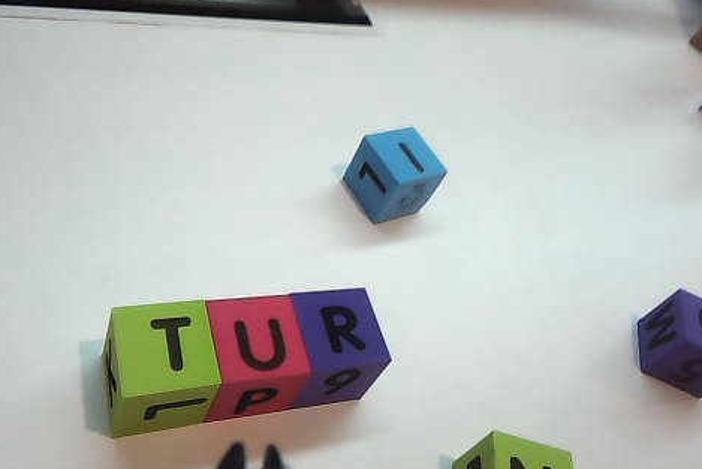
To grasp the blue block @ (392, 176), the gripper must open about 7 centimeters.
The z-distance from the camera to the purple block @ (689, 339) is 49 centimeters.
